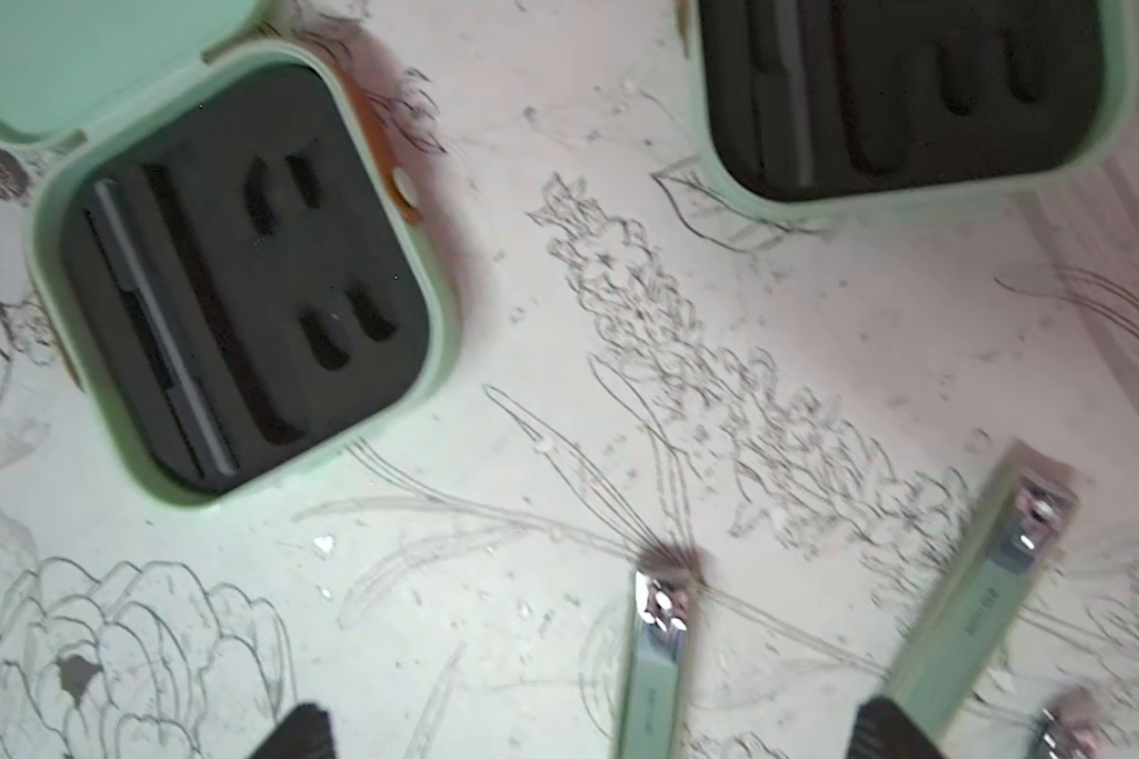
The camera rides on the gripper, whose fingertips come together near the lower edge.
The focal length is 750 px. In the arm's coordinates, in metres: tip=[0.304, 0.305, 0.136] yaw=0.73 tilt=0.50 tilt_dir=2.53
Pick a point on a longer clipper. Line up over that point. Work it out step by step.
Longer clipper: at (979, 605)
Spot straight below the gripper: (646, 517)
Offset right in the picture ~ 0.089 m
Offset up in the picture ~ -0.016 m
Picture right, in the arm's axes = (cos(yaw), sin(yaw)) = (cos(0.73), sin(0.73)) = (0.745, 0.667)
Picture up, in the arm's axes = (-sin(yaw), cos(yaw)) = (-0.667, 0.745)
Move = offset right * picture right + offset up * picture up = 0.089 * (0.745, 0.667) + (-0.016) * (-0.667, 0.745) = (0.077, 0.047) m
New position = tip + move = (0.304, 0.305) + (0.077, 0.047) = (0.381, 0.352) m
Distance to move = sqrt(0.077**2 + 0.047**2) = 0.090 m
Lined up to begin with (within 0.02 m)? 0.090 >= 0.02, so no
